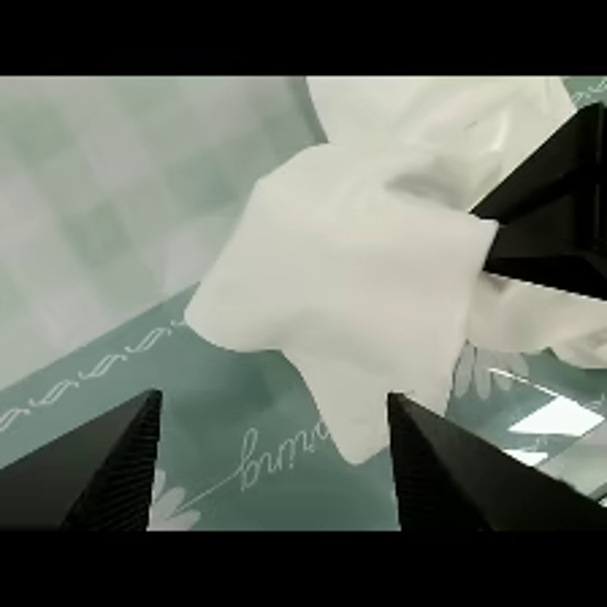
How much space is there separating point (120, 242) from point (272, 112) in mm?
142

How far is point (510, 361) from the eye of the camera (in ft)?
1.705

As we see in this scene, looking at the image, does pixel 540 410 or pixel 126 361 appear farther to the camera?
pixel 540 410

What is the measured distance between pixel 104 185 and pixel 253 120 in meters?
0.114

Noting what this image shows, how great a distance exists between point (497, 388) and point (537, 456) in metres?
0.069

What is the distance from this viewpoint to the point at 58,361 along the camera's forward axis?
0.429m

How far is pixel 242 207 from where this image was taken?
1.508 ft

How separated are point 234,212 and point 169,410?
0.145 metres

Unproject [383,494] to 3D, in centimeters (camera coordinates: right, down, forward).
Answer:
(7.6, 13.6, 49.0)

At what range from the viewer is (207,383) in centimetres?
45.5

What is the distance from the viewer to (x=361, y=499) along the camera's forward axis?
0.486 meters

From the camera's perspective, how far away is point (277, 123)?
1.527ft

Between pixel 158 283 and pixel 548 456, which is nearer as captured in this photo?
pixel 158 283

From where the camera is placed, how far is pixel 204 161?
1.483 feet

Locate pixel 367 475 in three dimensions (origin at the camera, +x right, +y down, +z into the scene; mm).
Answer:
(63, 121, 486)

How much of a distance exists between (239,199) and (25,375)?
0.611 feet

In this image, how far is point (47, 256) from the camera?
0.425 m

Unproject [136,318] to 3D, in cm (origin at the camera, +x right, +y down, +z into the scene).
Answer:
(-9.9, 0.3, 44.1)

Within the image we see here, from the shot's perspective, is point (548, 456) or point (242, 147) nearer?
point (242, 147)

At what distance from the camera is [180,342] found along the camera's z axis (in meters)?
0.449

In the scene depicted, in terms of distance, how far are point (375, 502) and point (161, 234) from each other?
0.252 m
